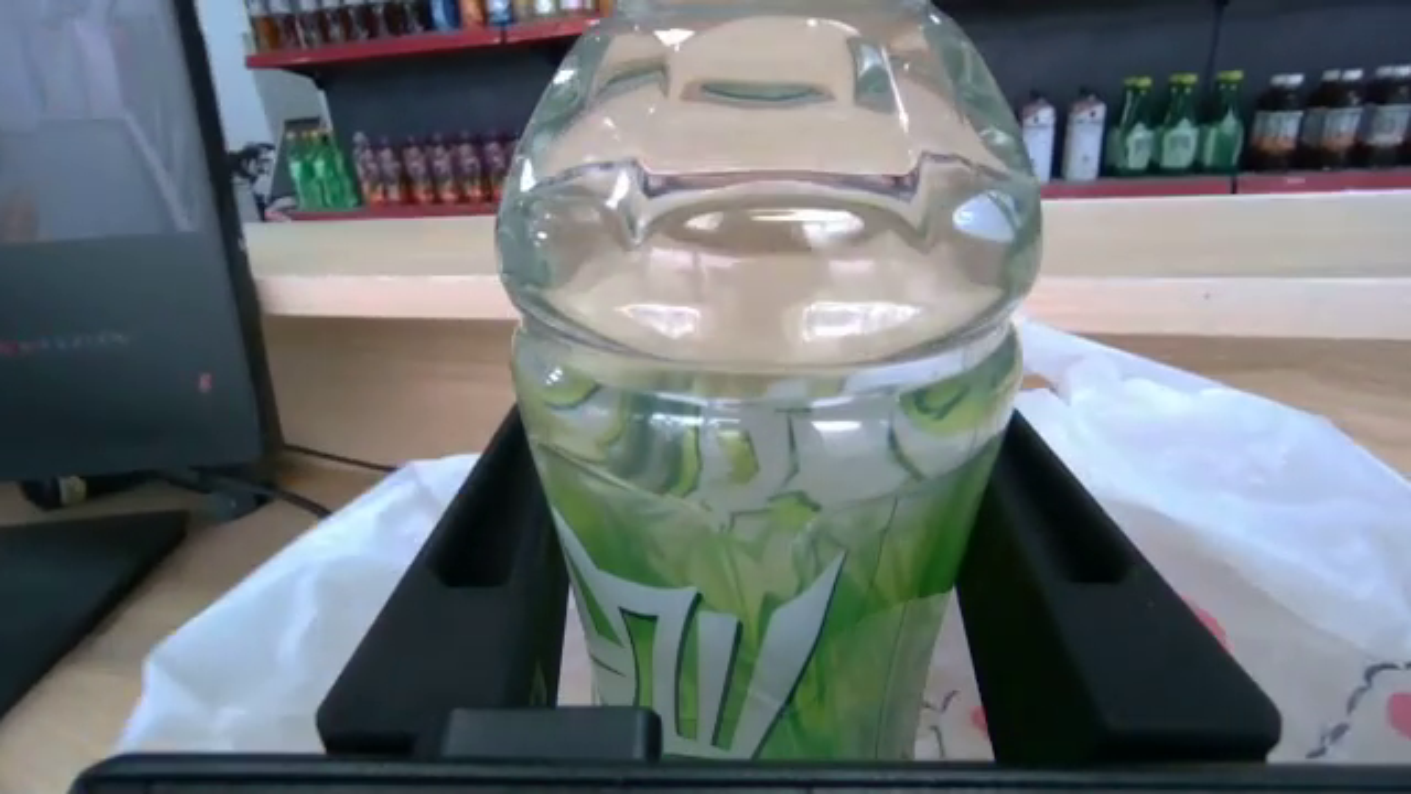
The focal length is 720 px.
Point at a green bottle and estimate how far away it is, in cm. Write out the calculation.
Pixel: (1222, 131)
Edges: (1217, 172), (1231, 72)
Size in the image = √((1231 − 1217)² + (172 − 72)²) = 101 px
Actual size ≈ 20.4 cm
Depth = focal length × actual size / size in the image = 720 × 20.4 / 101 = 145.4 cm
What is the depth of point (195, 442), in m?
0.340
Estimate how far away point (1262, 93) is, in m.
1.544
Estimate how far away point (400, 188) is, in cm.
183.8
